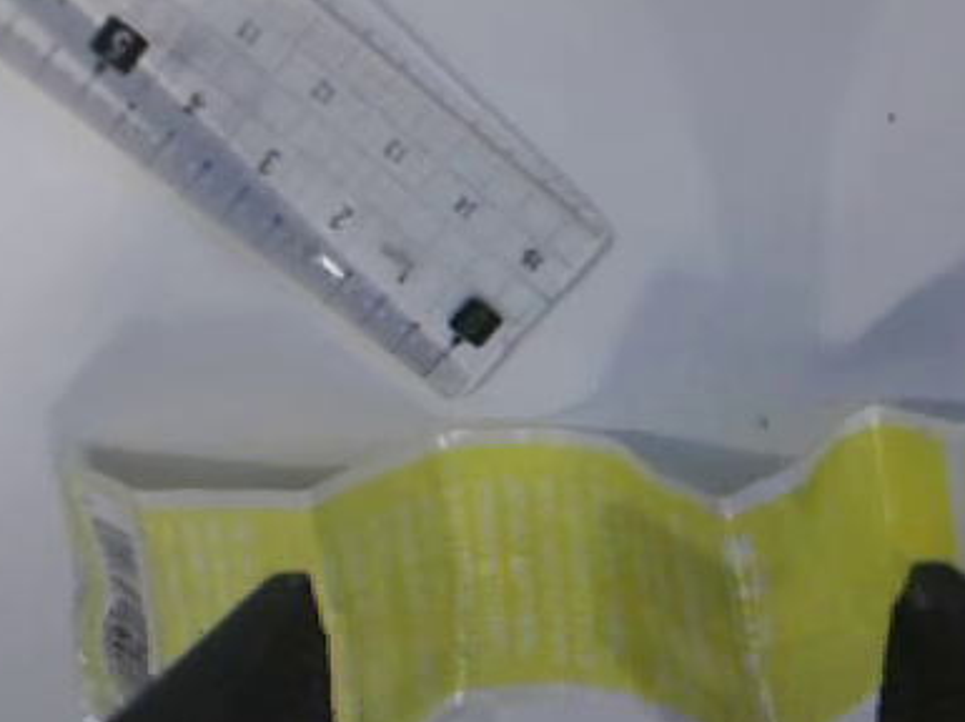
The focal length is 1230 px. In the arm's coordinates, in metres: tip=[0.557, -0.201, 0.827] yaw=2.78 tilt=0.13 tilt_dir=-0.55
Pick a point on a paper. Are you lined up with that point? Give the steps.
Paper: at (557, 557)
Going straight down, the gripper lands at: (622, 473)
Gap right in the picture ≈ -0.009 m
Gap up in the picture ≈ -0.014 m
Picture right, in the arm's axes = (cos(yaw), sin(yaw)) = (cos(2.78), sin(2.78)) = (-0.935, 0.354)
Picture up, in the arm's axes = (-sin(yaw), cos(yaw)) = (-0.354, -0.935)
Move = gap right * picture right + gap up * picture up = -0.009 * (-0.935, 0.354) + (-0.014) * (-0.354, -0.935) = (0.013, 0.010) m
Goal = tip + move = (0.557, -0.201) + (0.013, 0.010) = (0.570, -0.191) m
Length of the move = sqrt(0.013^2 + 0.010^2) = 0.016 m
Lined up (within 0.02 m)? 0.016 < 0.02, so yes
